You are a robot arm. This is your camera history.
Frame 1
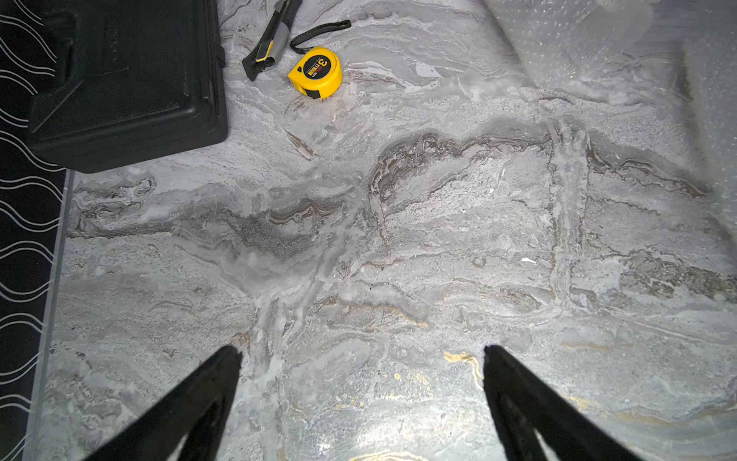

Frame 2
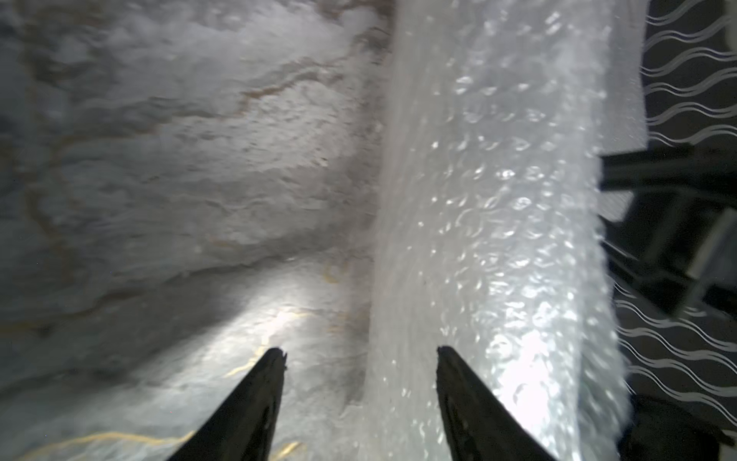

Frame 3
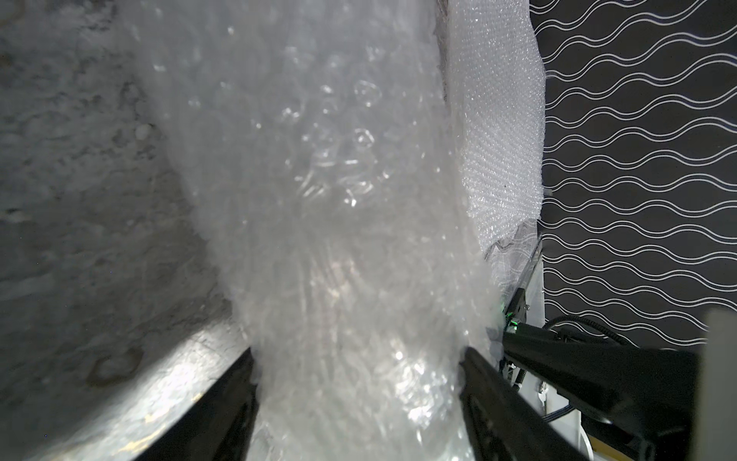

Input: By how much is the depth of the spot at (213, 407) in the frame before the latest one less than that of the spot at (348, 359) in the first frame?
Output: 5.9 inches
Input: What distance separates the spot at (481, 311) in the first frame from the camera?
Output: ~10.4 inches
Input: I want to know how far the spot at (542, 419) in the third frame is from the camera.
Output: ~2.5 inches
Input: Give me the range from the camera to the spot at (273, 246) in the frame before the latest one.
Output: ~4.6 inches
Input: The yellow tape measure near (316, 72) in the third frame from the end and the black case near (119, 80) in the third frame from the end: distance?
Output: ~8.6 inches
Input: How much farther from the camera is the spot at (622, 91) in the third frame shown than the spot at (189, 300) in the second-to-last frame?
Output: 14.2 inches
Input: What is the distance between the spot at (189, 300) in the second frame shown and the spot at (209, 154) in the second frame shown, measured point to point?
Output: ~2.1 inches
